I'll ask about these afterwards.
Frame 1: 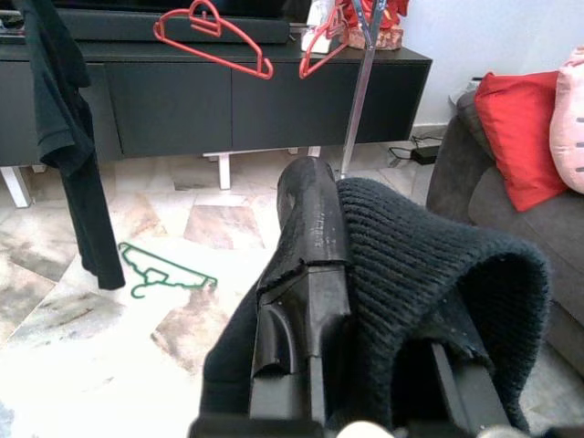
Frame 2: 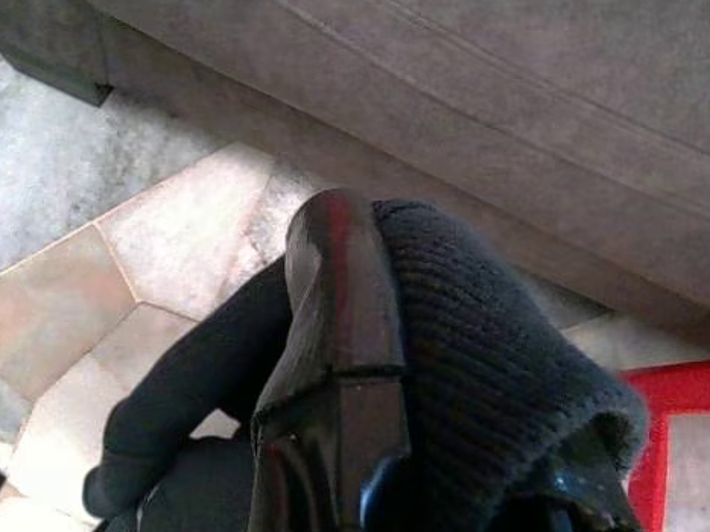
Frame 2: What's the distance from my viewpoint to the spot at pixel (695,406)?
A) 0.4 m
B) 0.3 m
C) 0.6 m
C) 0.6 m

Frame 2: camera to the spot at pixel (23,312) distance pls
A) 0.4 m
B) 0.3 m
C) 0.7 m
C) 0.7 m

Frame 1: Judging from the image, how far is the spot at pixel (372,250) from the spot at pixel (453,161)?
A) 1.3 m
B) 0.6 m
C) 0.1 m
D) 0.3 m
A) 1.3 m

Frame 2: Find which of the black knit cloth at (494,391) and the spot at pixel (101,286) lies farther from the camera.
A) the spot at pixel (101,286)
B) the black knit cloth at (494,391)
A) the spot at pixel (101,286)

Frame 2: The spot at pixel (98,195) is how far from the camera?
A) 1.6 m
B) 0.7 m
B) 0.7 m

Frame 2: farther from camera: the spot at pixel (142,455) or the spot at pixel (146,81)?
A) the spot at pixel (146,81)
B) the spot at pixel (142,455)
A) the spot at pixel (146,81)

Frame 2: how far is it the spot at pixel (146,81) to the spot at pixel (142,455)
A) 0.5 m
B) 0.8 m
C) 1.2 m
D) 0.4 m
A) 0.5 m

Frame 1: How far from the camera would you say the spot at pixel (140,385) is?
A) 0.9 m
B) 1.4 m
A) 0.9 m

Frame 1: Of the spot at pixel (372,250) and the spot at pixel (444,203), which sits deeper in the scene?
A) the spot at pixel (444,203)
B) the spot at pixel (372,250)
A) the spot at pixel (444,203)

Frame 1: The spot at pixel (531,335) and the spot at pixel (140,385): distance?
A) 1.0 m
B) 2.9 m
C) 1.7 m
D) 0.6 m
A) 1.0 m

